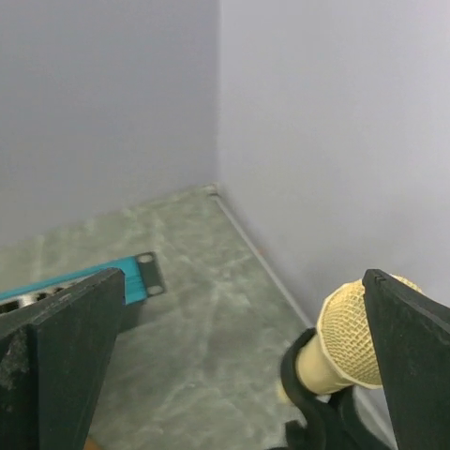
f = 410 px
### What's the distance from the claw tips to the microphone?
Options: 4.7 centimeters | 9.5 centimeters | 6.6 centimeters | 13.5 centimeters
6.6 centimeters

